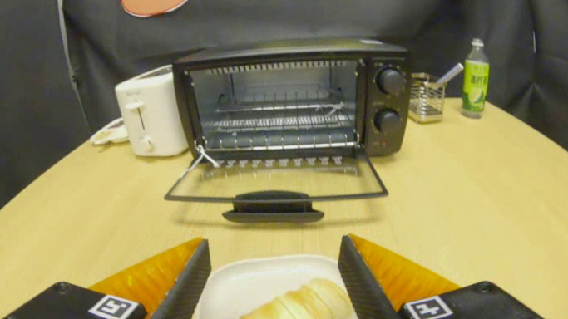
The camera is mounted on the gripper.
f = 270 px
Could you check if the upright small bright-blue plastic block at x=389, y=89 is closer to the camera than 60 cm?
Not found
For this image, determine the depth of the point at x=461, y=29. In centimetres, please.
65.3 cm
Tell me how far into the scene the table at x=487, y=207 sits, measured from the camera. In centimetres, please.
27.6 cm
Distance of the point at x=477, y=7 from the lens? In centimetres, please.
59.8 cm
